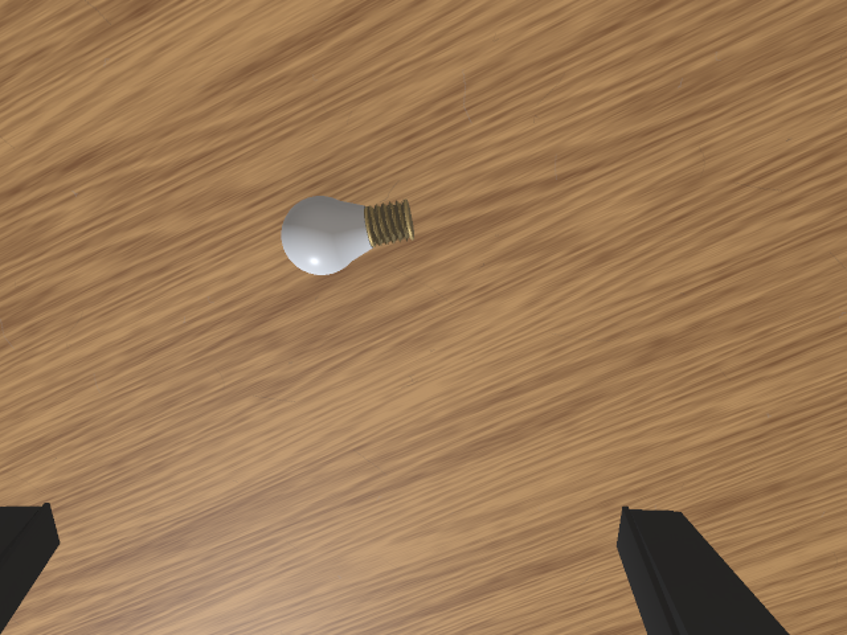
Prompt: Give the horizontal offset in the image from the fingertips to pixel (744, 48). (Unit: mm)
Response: Probably 112 mm right.

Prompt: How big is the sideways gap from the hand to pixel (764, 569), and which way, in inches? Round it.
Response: Close to 6 in right.

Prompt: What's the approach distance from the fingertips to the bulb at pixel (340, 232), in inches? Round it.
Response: Approx. 5 in.

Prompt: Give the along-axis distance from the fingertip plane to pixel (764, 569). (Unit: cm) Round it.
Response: Roughly 15 cm ahead of the tips.

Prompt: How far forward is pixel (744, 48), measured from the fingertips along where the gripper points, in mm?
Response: 154 mm.

